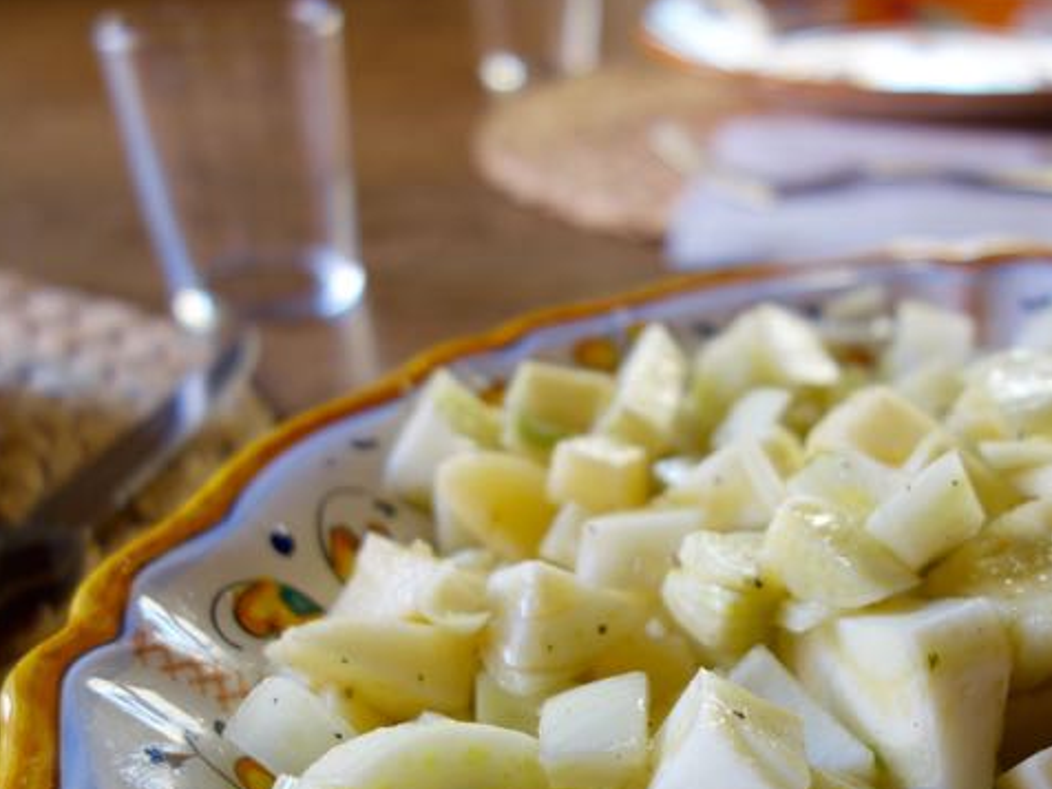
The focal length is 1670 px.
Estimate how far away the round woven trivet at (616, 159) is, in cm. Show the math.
Edge pixels: (473, 156), (754, 104)
True size ~ 11.7 cm
Apparent size = sqrt((754 - 473)**2 + (156 - 104)**2) = 286 px
Depth = focal length * true size / apparent size = 1670 * 11.7 / 286 = 68.3 cm
